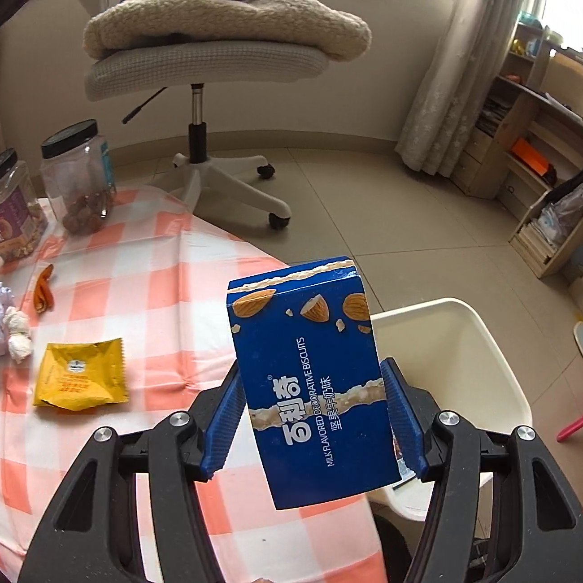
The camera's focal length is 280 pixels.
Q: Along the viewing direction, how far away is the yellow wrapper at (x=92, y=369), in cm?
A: The yellow wrapper at (x=92, y=369) sits 19.4 cm from the camera.
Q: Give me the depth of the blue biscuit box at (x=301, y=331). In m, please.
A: Along the camera's viewing axis, the blue biscuit box at (x=301, y=331) is 0.102 m out.
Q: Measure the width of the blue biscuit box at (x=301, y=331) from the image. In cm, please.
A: In reality, the blue biscuit box at (x=301, y=331) is 5.2 cm wide.
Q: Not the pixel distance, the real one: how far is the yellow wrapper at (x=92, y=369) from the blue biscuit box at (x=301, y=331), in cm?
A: A string stretched from the yellow wrapper at (x=92, y=369) to the blue biscuit box at (x=301, y=331) would measure 23.4 cm.
